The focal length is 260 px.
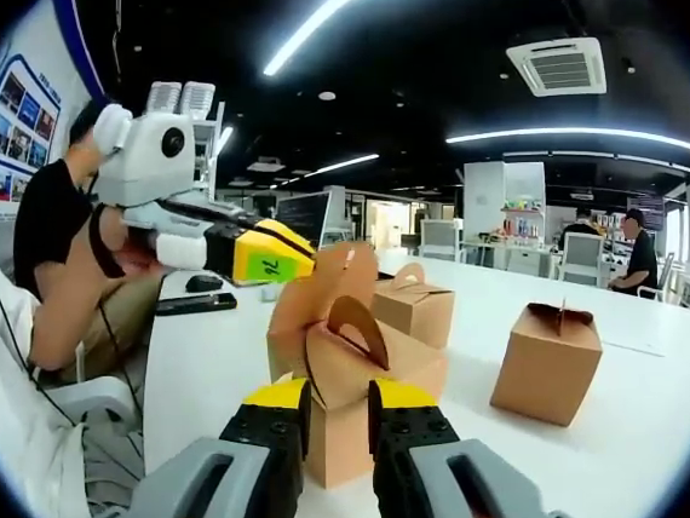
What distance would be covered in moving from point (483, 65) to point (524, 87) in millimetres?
630

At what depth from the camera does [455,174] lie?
5.058 meters

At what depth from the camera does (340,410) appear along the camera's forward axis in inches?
4.23

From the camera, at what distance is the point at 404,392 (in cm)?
9.1

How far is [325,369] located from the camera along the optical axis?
0.436 feet

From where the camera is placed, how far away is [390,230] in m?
5.395

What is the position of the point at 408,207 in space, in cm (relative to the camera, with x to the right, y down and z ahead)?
(138.1, -111.8, 535.5)

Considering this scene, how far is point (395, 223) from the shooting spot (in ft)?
17.674

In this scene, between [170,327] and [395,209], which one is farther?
[395,209]

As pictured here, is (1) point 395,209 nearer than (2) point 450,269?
No

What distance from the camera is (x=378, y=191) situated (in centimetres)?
537.9

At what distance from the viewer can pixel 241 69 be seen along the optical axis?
2189 millimetres

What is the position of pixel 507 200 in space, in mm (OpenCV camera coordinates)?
(2584, -935, 3381)

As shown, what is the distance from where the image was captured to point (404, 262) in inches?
42.14

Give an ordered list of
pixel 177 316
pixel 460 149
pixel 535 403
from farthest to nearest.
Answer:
pixel 460 149, pixel 177 316, pixel 535 403

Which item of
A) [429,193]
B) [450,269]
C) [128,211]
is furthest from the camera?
[429,193]

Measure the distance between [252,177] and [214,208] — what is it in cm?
595.8

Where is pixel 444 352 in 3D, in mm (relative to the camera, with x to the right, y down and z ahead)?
(135, 126, 309)

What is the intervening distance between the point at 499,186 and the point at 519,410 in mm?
5330

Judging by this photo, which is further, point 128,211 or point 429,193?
point 429,193

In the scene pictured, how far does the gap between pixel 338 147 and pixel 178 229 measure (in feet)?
16.817

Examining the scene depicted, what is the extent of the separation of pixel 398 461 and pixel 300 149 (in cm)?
550.7

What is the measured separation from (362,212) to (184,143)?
17.742 ft
